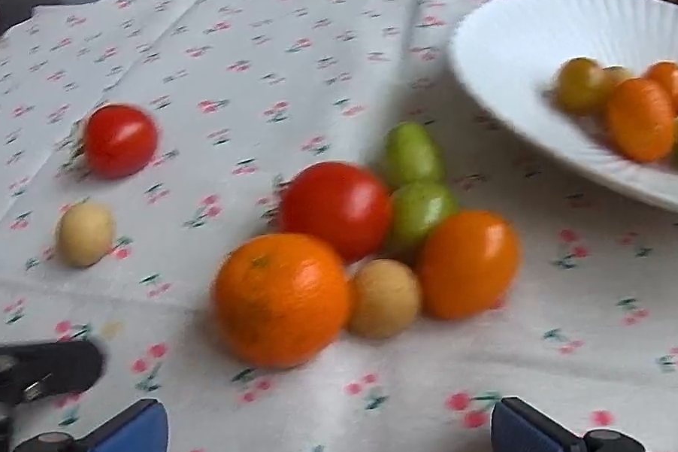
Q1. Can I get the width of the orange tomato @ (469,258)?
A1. Approx. 35 mm.

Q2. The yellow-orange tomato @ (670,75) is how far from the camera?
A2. Approx. 233 mm.

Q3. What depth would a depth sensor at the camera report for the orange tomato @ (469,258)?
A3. Approx. 177 mm.

